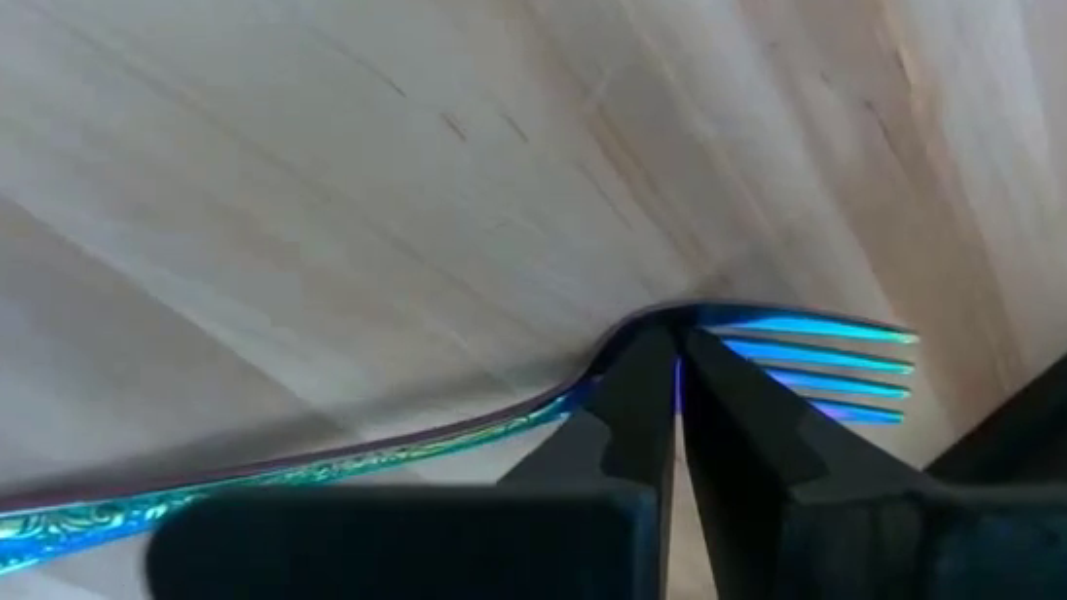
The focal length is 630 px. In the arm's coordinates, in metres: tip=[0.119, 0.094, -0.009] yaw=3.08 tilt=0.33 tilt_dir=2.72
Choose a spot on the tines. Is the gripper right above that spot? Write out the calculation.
Tines: at (828, 355)
Where the gripper would land: (670, 335)
Gap right in the image ≈ 0.035 m
Gap up in the image ≈ -0.012 m
Image right, in the arm's axes = (cos(yaw), sin(yaw)) = (cos(3.08), sin(3.08)) = (-0.998, 0.062)
Image up, in the arm's axes = (-sin(yaw), cos(yaw)) = (-0.062, -0.998)
Move = gap right × image right + gap up × image up = 0.035 × (-0.998, 0.062) + (-0.012) × (-0.062, -0.998) = (-0.034, 0.014) m
Target = tip + move = (0.119, 0.094) + (-0.034, 0.014) = (0.085, 0.108) m
Distance to move = √((-0.034)² + 0.014²) = 0.037 m
Lined up (within 0.02 m)? 0.037 ≥ 0.02, so no
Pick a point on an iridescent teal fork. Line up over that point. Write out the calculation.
Iridescent teal fork: at (351, 464)
Where the gripper would land: (670, 335)
Gap right in the image ≈ -0.055 m
Gap up in the image ≈ -0.010 m
Image right, in the arm's axes = (cos(yaw), sin(yaw)) = (cos(3.08), sin(3.08)) = (-0.998, 0.062)
Image up, in the arm's axes = (-sin(yaw), cos(yaw)) = (-0.062, -0.998)
Move = gap right × image right + gap up × image up = -0.055 × (-0.998, 0.062) + (-0.010) × (-0.062, -0.998) = (0.056, 0.007) m
Target = tip + move = (0.119, 0.094) + (0.056, 0.007) = (0.175, 0.101) m
Distance to move = √(0.056² + 0.007²) = 0.056 m
Lined up before the move (within 0.02 m)? 0.056 ≥ 0.02, so no
